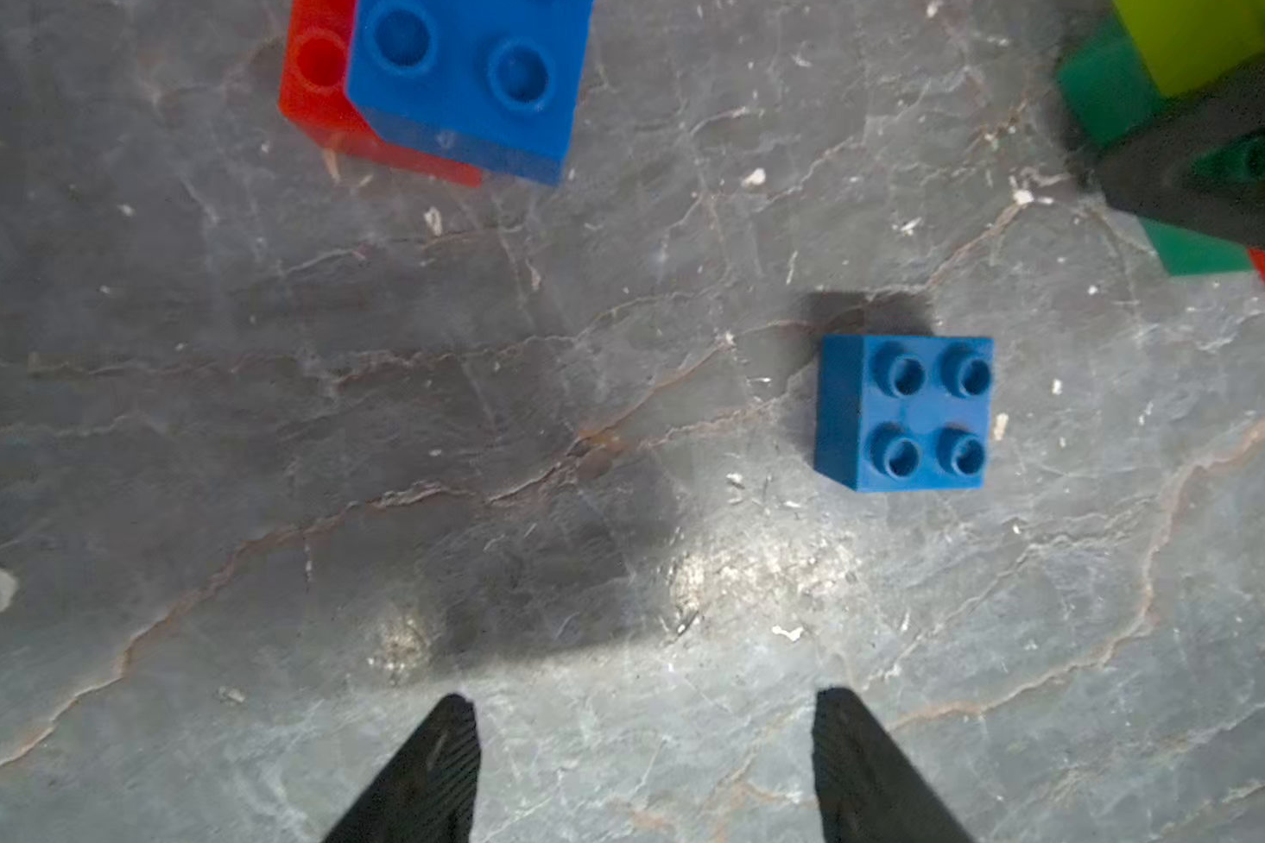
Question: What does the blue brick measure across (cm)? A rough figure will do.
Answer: 4 centimetres.

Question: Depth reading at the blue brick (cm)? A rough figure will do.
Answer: 13 centimetres.

